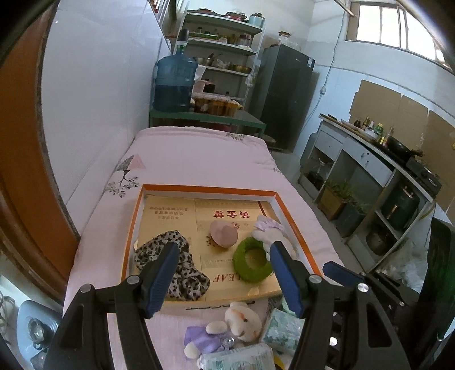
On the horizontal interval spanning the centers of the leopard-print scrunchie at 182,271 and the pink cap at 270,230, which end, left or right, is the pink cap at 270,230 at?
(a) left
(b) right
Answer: b
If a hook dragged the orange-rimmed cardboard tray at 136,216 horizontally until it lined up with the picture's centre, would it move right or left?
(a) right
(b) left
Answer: a
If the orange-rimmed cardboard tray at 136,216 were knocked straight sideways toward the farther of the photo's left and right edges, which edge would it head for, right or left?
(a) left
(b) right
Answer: b
